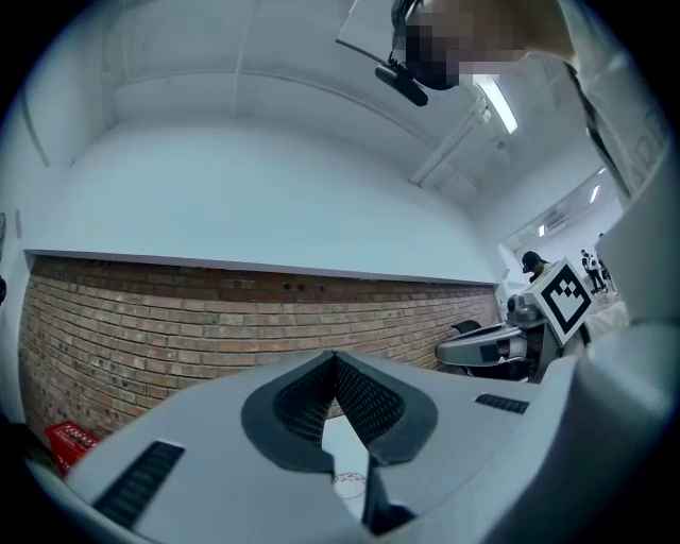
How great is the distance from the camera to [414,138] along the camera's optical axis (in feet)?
5.734

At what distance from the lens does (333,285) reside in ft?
3.151

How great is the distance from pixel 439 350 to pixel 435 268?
133.9 centimetres

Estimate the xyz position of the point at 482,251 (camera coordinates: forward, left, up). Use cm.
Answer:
(237.0, -263.8, 38.0)

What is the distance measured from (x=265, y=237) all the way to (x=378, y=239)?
749mm

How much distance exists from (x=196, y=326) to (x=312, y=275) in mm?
660

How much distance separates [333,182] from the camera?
1.196 meters

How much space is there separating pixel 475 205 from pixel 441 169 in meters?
1.746

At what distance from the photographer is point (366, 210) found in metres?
1.202

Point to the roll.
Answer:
(347, 485)

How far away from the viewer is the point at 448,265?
145.0cm

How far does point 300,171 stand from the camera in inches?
42.92

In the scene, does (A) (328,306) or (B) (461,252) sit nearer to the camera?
(A) (328,306)

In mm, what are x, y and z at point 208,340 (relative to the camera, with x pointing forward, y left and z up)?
(572, 592, -311)

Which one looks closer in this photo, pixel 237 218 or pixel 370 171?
pixel 237 218

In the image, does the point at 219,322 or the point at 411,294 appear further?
the point at 411,294

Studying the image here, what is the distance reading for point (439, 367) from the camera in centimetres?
104.2

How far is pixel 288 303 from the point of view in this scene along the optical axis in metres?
0.803
